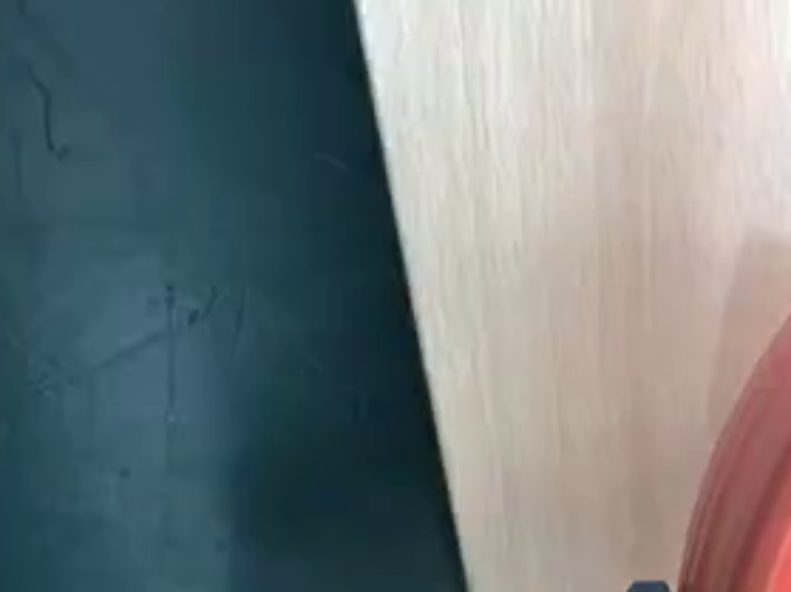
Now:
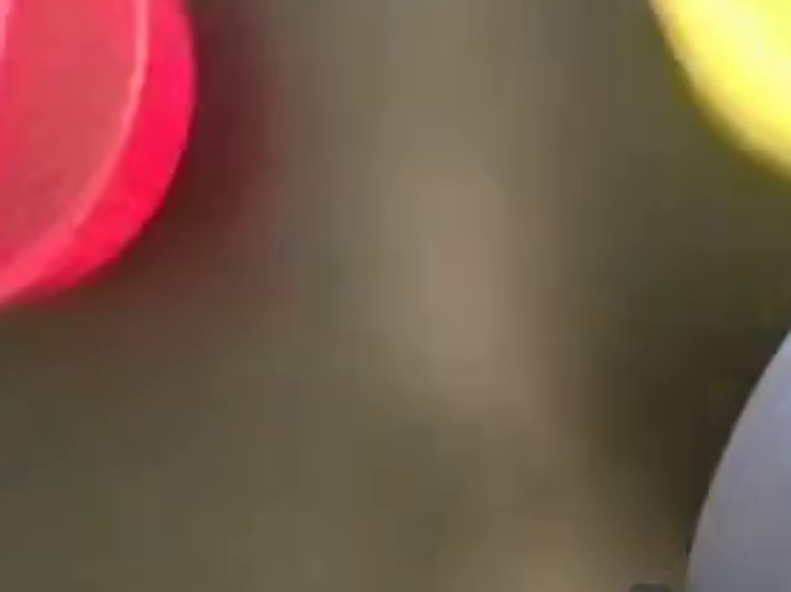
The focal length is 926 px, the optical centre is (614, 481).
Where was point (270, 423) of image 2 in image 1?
out of view
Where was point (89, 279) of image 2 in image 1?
out of view
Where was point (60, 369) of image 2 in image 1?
out of view
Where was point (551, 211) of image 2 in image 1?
out of view
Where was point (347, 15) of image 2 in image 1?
out of view
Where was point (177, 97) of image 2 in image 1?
out of view
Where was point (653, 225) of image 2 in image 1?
out of view
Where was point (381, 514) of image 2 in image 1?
out of view
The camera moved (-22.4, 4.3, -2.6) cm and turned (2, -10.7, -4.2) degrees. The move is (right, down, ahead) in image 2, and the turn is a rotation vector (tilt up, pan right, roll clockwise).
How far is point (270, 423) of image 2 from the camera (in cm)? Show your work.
In image 1: out of view, so can't triangulate
Estimated depth ≈ 22.8 cm
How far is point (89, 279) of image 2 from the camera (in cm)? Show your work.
In image 1: out of view, so can't triangulate
Estimated depth ≈ 22.3 cm
